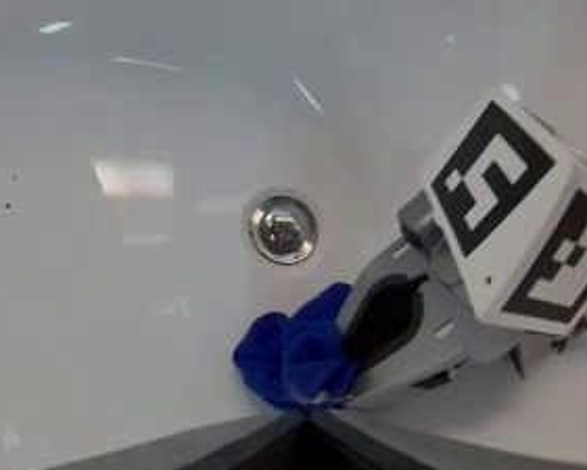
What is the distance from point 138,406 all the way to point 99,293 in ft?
0.290

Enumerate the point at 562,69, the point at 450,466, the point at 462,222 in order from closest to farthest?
the point at 450,466 → the point at 462,222 → the point at 562,69

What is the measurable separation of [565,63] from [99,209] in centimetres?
38.4

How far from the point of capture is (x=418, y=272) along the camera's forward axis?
18.5 cm

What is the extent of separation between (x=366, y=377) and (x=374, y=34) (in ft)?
0.940

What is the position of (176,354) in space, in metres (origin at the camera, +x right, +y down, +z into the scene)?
(-0.090, 0.089, 0.222)

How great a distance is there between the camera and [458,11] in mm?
223

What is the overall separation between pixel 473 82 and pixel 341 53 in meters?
0.123

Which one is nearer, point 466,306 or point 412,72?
point 466,306

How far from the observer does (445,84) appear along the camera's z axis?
0.254 metres

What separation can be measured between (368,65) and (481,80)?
103mm

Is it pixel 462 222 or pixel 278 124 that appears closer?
pixel 462 222

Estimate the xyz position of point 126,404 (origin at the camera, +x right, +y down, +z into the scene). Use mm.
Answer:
(-125, 122, 199)

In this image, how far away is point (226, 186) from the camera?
25.9 centimetres

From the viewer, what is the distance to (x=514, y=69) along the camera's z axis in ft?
0.716

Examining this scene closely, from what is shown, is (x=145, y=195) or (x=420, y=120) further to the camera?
(x=420, y=120)

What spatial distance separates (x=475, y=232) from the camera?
0.400 feet

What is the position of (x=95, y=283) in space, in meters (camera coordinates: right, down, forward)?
(-0.144, 0.033, 0.207)

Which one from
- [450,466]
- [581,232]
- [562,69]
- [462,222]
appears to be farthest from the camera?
[562,69]

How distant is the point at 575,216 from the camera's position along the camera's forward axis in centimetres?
9.1

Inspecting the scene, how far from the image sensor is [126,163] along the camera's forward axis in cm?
22.9

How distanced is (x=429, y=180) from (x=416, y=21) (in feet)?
0.609

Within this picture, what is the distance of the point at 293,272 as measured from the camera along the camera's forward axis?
10.64 inches
